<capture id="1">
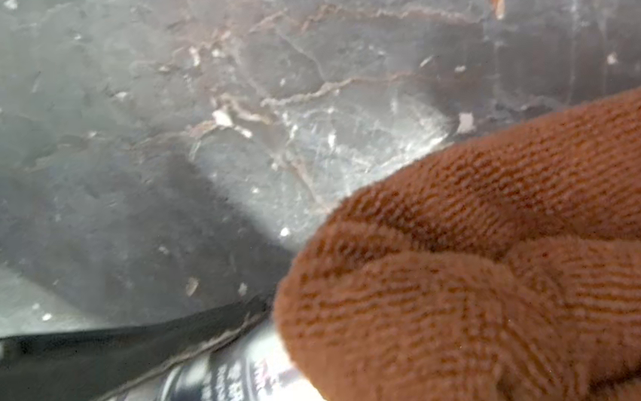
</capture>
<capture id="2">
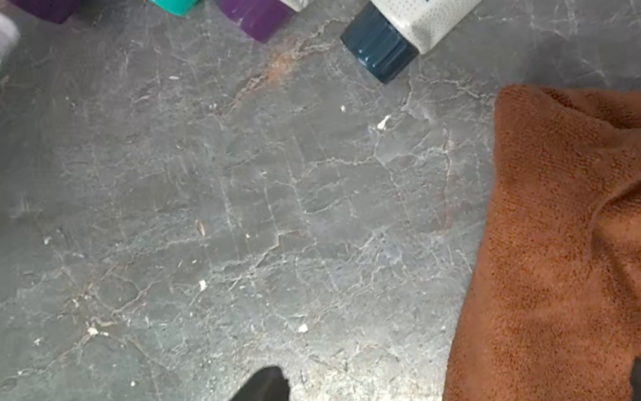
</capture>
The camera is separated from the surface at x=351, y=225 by 0.234 m.
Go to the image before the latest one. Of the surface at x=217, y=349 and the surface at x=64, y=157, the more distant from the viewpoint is the surface at x=64, y=157.
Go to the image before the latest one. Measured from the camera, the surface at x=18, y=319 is 0.223 m away.
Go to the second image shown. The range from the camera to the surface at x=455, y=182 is 0.212 m.
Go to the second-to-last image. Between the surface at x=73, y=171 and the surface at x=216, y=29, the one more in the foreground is the surface at x=216, y=29.
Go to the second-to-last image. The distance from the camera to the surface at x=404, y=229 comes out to 0.086 m.
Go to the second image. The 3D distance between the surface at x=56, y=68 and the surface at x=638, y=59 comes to 0.278 m.
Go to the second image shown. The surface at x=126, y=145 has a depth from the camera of 0.277 m.
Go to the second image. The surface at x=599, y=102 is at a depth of 0.178 m.
